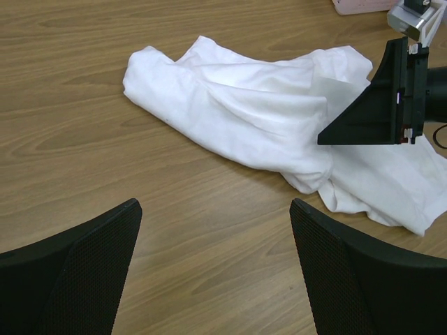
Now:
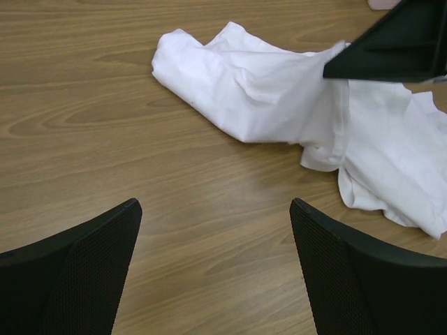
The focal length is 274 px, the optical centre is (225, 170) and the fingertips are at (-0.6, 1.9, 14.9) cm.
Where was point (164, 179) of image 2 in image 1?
[143, 199]
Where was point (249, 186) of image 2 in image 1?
[230, 199]
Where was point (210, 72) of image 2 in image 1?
[183, 88]
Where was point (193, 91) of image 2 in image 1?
[167, 109]
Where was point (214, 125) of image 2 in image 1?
[190, 140]
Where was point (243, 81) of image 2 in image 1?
[218, 94]
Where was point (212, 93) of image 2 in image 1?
[187, 108]
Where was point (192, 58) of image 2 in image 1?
[164, 76]
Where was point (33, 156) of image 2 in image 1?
[3, 188]
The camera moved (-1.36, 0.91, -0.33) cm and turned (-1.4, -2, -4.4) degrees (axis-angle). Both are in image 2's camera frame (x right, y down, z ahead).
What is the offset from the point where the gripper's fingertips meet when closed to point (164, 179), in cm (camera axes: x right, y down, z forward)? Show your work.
Match in image 1: (143, 199)
Lens distortion: small
Without the rotation = (143, 199) rotated by (1.4, 2, 4.4) degrees = (152, 186)
Shift in x = 152 − 164 = -12 px
Pixels from centre = 152 − 225 = -73 px
Depth = (focal length × move right − pixels from centre × move ahead) / shift = (274 × (-1.36) − (-73) × (-0.33)) / (-12) = (-372.64 − 24.09) / (-12) = -396.73 / (-12) = 33.1 cm
Right of the camera = (x − centre x) × depth / focal length = (164 − 225) × 33.1 / 274 = -7.4 cm
Down from the camera = (y − centre y) × depth / focal length = (179 − 170) × 33.1 / 274 = 1.1 cm
From the fingertips = (right, down, depth) − fingertips = (-7.4, 1.1, 33.1) − (-0.6, 1.9, 14.9) = (-6.8, -0.8, 18.2) cm
If I closed now, would that point be between the fingertips? no
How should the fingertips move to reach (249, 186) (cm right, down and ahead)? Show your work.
Match in image 1: (230, 199)
Lens distortion: small
Without the rotation = (230, 199) rotated by (1.4, 2, 4.4) degrees = (238, 193)
Shift in x = 238 − 249 = -11 px
Pixels from centre = 238 − 225 = 13 px
Depth = (focal length × move right − pixels from centre × move ahead) / shift = (274 × (-1.36) − 13 × (-0.33)) / (-11) = (-372.64 − (-4.29)) / (-11) = -368.35 / (-11) = 33.5 cm
Right of the camera = (x − centre x) × depth / focal length = (249 − 225) × 33.5 / 274 = 2.9 cm
Down from the camera = (y − centre y) × depth / focal length = (186 − 170) × 33.5 / 274 = 2.0 cm
From the fingertips = (right, down, depth) − fingertips = (2.9, 2.0, 33.5) − (-0.6, 1.9, 14.9) = (3.5, 0.1, 18.6) cm
If I closed now, would that point be between the fingertips? no
